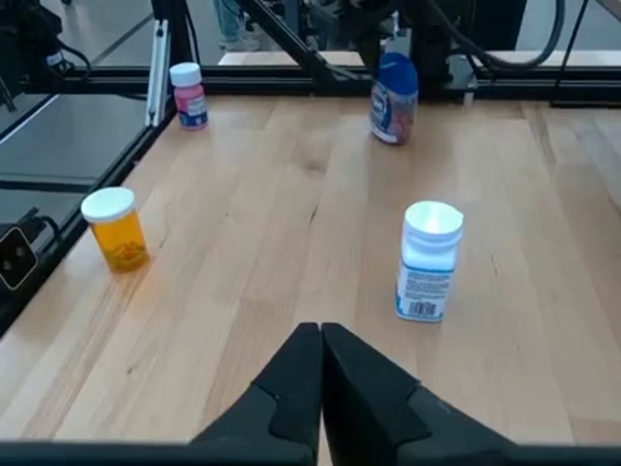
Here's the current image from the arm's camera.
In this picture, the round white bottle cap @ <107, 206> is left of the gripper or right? To bring the tool in line with the round white bottle cap @ <107, 206>, nudge it left.
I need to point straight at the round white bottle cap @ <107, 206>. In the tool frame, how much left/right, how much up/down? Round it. The in-plane displacement from the gripper axis to the round white bottle cap @ <107, 206> amounts to 15 centimetres left and 4 centimetres down.
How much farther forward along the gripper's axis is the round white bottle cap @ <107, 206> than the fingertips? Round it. Projected onto the approach axis, the distance from the fingertips to the round white bottle cap @ <107, 206> comes to 30 centimetres.
